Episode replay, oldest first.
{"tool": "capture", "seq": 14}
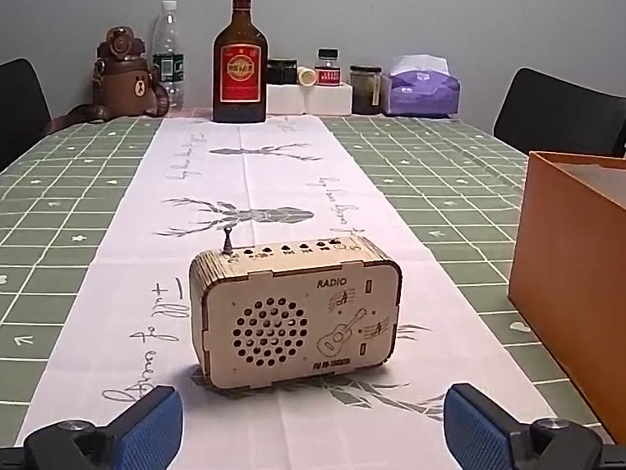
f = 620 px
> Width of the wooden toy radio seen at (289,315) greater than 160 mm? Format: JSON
{"value": false}
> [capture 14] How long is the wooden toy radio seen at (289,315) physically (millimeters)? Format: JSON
{"value_mm": 119}
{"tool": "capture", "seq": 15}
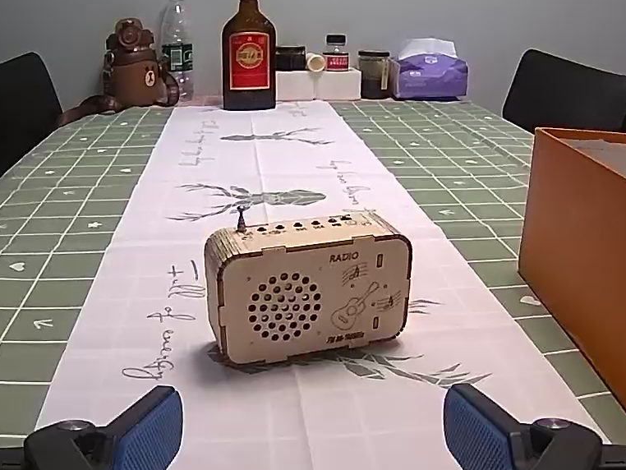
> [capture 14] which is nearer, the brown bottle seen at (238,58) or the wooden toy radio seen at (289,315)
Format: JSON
{"value": "wooden toy radio"}
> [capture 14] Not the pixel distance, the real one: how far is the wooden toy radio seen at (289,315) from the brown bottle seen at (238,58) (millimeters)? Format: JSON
{"value_mm": 813}
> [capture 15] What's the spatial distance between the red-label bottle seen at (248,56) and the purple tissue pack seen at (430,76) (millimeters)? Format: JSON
{"value_mm": 375}
